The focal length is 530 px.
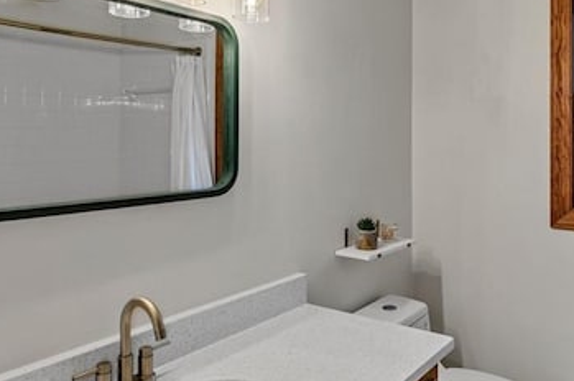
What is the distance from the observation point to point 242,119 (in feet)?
5.46

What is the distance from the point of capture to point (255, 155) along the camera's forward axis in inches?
67.6

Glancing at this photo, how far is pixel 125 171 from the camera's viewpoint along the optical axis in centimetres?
139

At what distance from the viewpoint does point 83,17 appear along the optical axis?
4.18ft

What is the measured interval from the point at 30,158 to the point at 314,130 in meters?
0.99

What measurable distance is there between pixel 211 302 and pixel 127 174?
45cm

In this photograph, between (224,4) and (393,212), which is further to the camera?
(393,212)

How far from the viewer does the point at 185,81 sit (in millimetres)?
1500

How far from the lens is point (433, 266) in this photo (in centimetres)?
255

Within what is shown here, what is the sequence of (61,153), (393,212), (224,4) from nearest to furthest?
(61,153) → (224,4) → (393,212)

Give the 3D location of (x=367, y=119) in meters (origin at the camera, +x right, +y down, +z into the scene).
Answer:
(0.34, -0.30, 2.21)

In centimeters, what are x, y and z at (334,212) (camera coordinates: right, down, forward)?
(19, 8, 206)

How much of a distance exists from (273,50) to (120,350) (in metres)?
0.99

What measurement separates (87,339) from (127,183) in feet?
1.21

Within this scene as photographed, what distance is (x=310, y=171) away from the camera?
193 cm

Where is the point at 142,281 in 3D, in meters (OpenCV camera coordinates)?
(-0.36, 0.22, 1.43)

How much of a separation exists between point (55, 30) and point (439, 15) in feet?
5.80

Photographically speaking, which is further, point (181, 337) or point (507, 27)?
point (507, 27)

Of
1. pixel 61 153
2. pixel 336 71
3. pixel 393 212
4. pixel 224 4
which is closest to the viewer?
pixel 61 153

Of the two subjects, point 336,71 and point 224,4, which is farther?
point 336,71

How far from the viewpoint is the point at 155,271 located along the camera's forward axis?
146 cm

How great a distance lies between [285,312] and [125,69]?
907 millimetres

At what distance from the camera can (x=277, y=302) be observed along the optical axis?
176 centimetres
